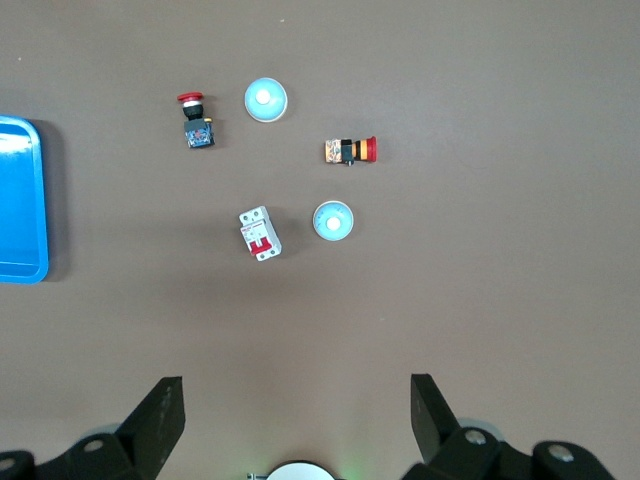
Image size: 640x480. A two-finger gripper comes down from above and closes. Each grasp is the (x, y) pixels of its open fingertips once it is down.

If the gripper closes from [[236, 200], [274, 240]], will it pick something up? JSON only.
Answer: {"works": false, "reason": "finger_hits_object"}

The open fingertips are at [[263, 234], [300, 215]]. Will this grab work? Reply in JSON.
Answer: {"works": false, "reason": "finger_hits_object"}

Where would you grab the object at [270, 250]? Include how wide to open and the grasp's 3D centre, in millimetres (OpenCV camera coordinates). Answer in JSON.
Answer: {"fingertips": [[248, 206], [272, 260]], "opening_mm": 90, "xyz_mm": [-95, -12, 596]}

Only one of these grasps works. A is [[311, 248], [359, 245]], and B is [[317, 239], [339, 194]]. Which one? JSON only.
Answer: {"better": "B", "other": "misses"}

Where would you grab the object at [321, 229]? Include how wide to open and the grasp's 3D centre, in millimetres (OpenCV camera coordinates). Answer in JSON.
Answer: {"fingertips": [[308, 220], [358, 217]], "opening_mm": 78, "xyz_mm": [18, -35, 617]}

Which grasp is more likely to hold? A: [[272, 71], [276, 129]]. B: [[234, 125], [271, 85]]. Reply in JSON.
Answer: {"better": "A", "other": "finger_hits_object"}

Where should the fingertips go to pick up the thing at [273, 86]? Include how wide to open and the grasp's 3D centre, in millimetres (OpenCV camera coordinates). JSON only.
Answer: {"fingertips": [[248, 121], [285, 80]], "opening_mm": 82, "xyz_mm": [-83, -212, 583]}

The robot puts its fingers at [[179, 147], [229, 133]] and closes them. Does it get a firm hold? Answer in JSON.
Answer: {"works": true}

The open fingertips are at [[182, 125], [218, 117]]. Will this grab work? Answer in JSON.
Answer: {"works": true}

